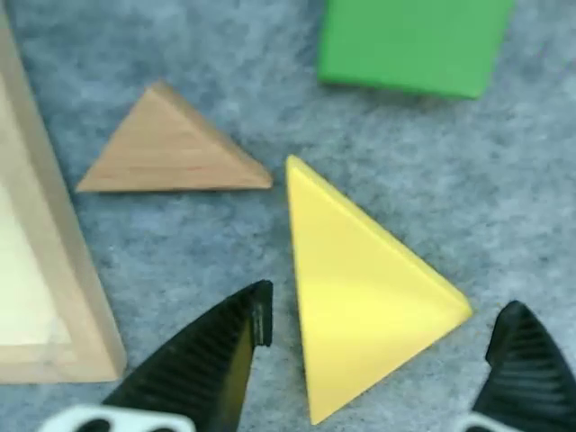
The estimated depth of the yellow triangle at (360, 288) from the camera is 0.104 metres.
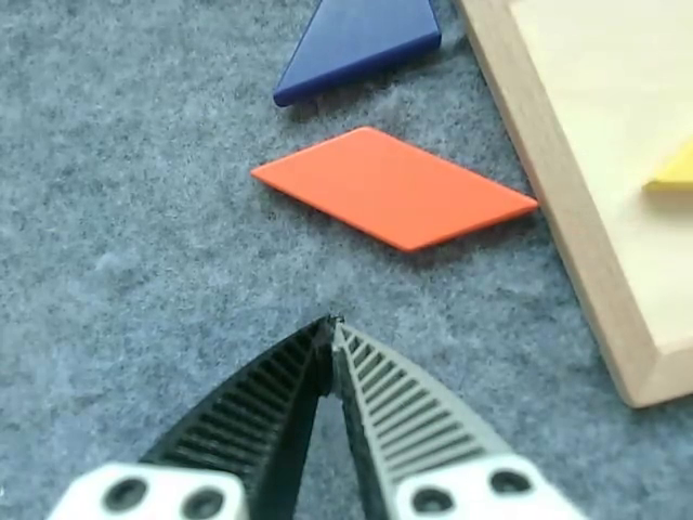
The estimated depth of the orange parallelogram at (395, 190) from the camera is 0.124 metres.
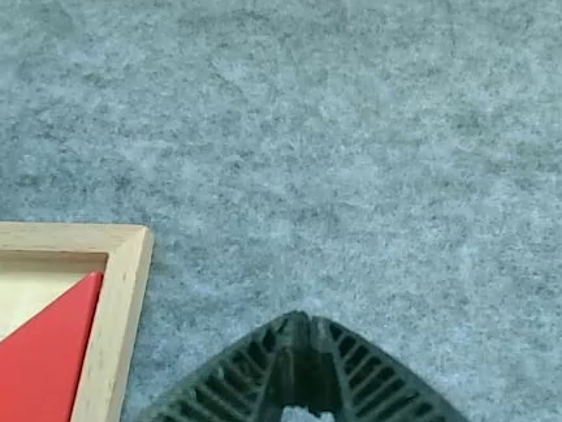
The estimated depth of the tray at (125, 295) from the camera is 0.172 metres.
